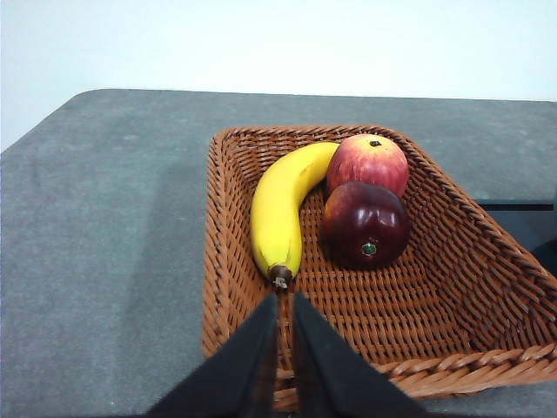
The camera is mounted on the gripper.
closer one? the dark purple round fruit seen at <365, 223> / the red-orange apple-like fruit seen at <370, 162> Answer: dark purple round fruit
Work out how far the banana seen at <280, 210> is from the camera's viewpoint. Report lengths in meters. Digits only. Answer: 0.289
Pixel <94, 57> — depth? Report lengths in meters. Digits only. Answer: 0.650
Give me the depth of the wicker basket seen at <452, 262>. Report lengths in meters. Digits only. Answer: 0.281
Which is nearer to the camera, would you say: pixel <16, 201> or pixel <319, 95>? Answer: pixel <16, 201>
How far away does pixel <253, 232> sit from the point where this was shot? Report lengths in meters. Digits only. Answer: 0.274
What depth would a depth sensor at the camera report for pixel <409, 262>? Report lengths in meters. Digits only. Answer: 0.312
